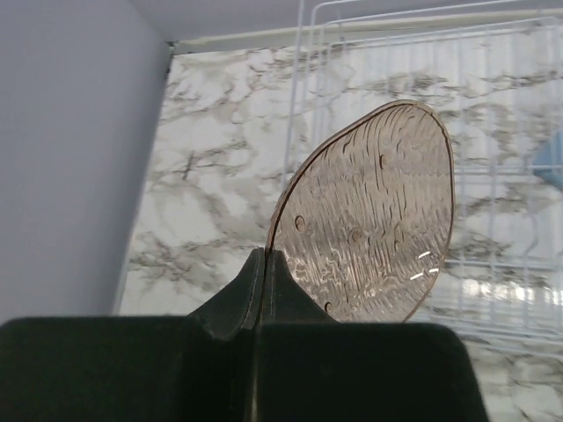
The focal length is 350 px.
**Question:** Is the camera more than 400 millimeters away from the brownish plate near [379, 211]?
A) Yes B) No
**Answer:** B

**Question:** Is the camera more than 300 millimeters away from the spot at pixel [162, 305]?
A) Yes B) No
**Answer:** A

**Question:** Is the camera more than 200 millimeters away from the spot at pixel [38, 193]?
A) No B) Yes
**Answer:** B

